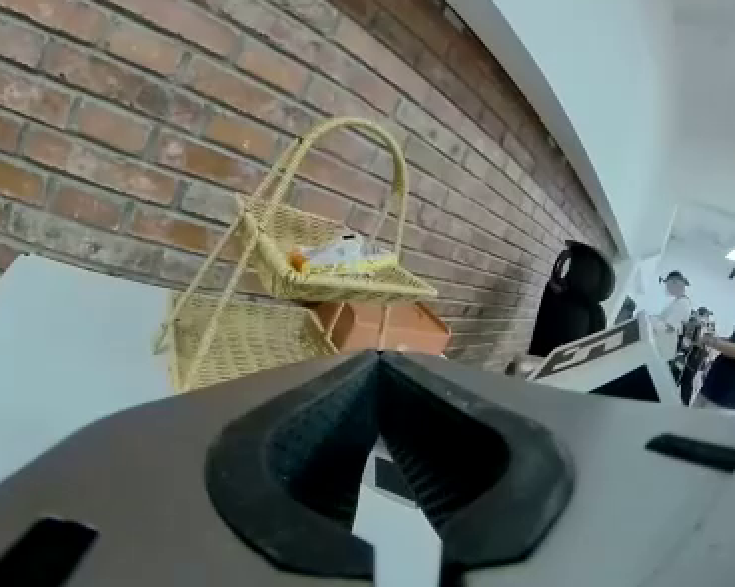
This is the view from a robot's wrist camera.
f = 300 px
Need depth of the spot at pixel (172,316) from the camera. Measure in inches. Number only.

12.1

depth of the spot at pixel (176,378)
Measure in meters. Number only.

0.263

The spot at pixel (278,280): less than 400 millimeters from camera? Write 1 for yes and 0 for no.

1

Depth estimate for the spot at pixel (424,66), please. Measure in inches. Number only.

18.6

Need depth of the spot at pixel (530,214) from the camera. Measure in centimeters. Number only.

96.7

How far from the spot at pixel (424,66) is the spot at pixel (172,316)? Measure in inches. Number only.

23.6

